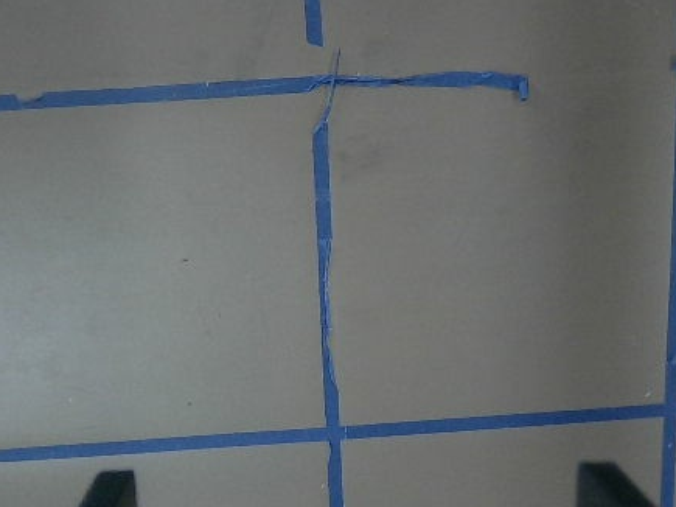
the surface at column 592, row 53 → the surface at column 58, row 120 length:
34.8 cm
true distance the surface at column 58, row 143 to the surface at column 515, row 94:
29.8 cm
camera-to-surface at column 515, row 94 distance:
47.4 cm
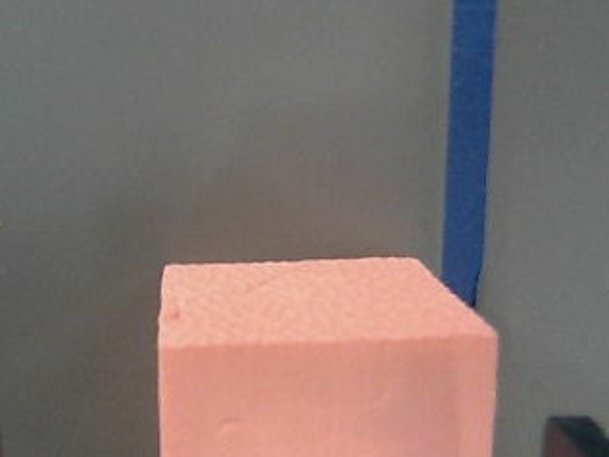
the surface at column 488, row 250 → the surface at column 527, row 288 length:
1.4 cm
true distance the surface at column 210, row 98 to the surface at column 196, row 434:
8.2 cm
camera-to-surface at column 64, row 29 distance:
19.7 cm
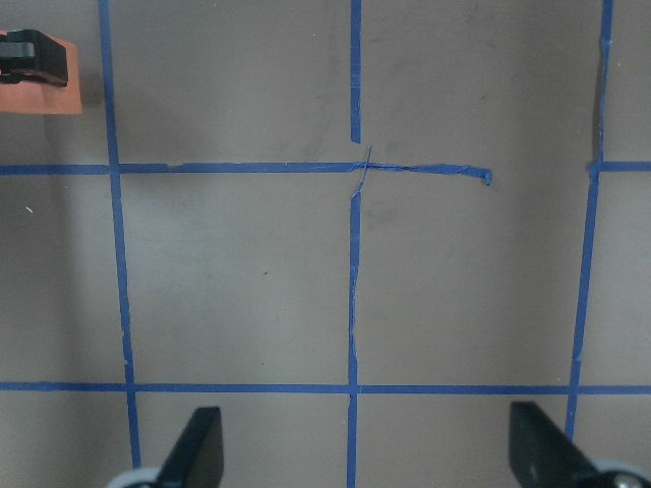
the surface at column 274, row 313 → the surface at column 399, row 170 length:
20.0 cm
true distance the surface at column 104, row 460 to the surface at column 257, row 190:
36.1 cm
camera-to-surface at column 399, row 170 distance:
47.8 cm
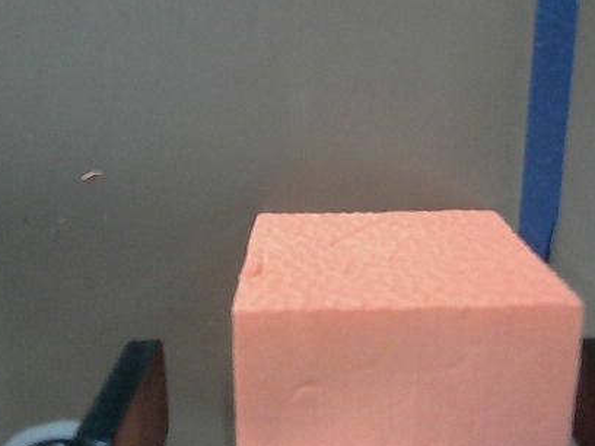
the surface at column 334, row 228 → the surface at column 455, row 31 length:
5.4 cm
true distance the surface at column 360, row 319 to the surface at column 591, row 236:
8.7 cm
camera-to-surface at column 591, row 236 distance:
17.2 cm
